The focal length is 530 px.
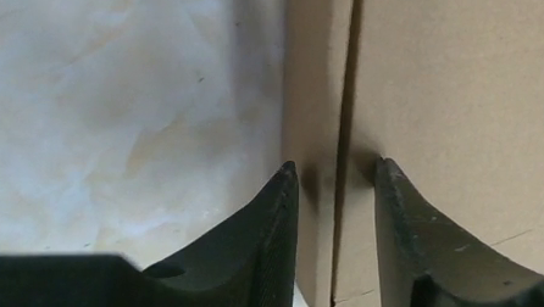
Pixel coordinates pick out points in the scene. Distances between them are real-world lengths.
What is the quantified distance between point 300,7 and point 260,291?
83 mm

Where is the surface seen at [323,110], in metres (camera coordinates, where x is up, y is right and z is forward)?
(0.011, 0.014, 0.136)

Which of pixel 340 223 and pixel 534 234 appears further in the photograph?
pixel 534 234

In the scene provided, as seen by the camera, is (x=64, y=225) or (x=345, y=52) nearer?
(x=345, y=52)

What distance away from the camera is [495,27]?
0.143 metres

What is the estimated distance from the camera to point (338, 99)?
0.440ft

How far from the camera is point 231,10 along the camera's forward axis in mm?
141

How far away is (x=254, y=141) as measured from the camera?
164mm

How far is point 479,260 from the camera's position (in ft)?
0.264

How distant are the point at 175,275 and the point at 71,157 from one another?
0.080 m

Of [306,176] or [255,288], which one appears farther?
[306,176]

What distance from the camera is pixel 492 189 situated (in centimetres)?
17.6

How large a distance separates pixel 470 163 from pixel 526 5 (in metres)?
0.052

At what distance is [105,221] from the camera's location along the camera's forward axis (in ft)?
0.517

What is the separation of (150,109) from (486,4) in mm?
96

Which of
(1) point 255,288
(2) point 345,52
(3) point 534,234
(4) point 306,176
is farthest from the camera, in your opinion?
(3) point 534,234

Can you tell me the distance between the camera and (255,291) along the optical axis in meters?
0.074

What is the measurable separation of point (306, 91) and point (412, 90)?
29 mm

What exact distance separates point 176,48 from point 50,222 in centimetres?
5.8

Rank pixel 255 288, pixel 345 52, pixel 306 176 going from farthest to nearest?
1. pixel 306 176
2. pixel 345 52
3. pixel 255 288

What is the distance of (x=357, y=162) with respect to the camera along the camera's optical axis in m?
0.144

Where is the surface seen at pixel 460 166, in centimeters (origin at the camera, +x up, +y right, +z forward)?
(-0.4, 6.0, 16.3)

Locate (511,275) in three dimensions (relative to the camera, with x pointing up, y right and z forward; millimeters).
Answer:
(-17, 34, 72)
